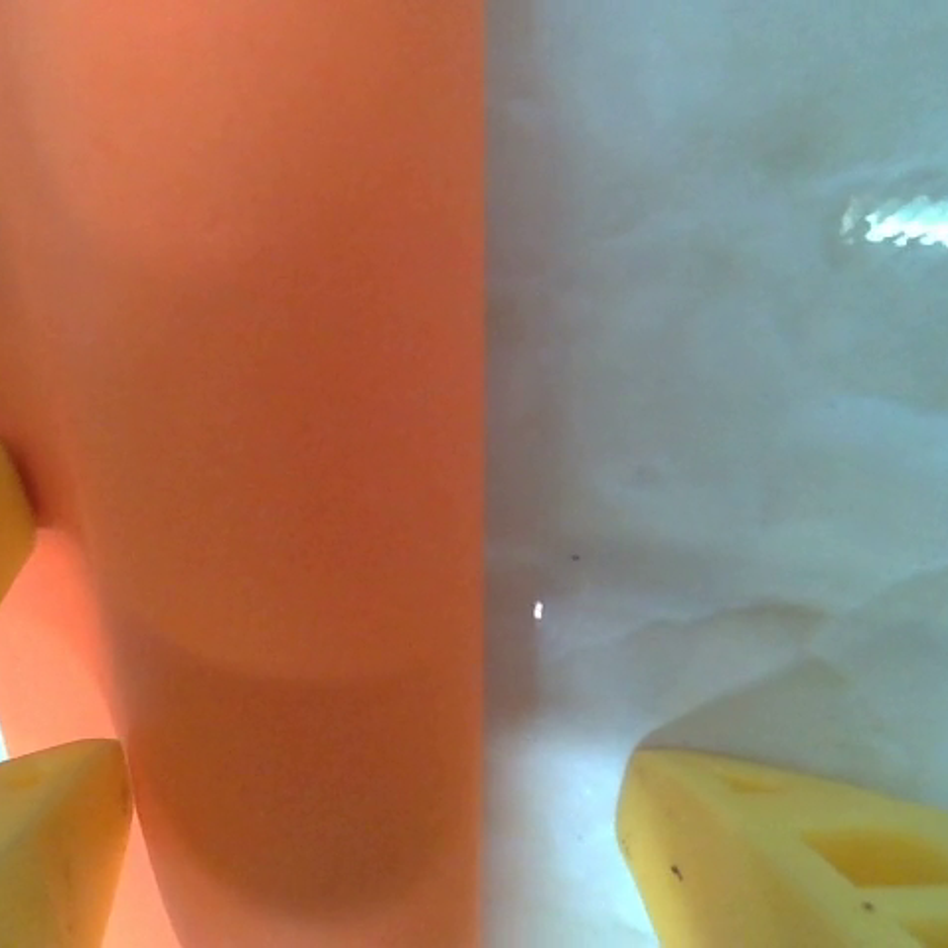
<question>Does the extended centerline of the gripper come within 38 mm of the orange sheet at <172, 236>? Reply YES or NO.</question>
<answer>NO</answer>
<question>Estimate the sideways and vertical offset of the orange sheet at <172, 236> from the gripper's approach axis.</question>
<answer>0.020 m to the left / 0.062 m up</answer>
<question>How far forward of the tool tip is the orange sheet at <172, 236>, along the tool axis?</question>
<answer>~0.007 m</answer>
